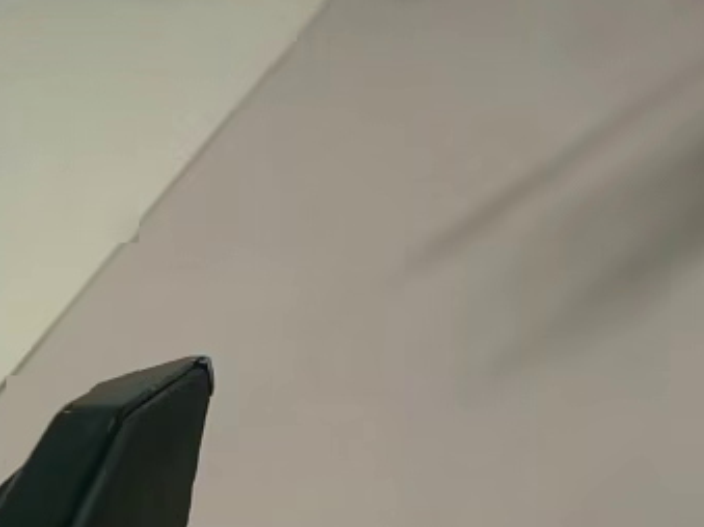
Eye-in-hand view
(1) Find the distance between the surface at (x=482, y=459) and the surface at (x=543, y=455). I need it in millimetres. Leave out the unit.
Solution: 22
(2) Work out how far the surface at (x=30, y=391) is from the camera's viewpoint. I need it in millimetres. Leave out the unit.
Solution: 390
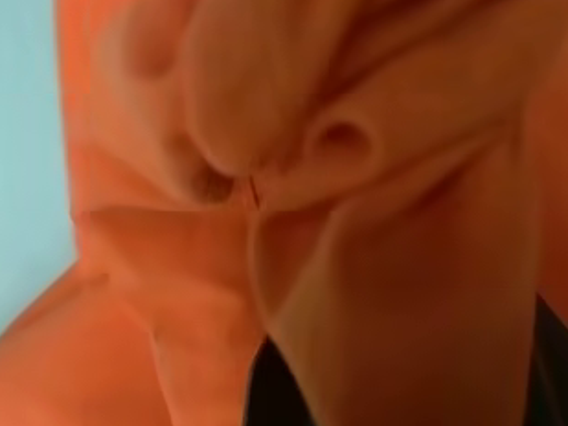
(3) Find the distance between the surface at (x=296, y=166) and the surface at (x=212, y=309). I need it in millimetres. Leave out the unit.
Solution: 34
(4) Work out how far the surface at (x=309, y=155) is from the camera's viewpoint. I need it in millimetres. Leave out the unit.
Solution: 67
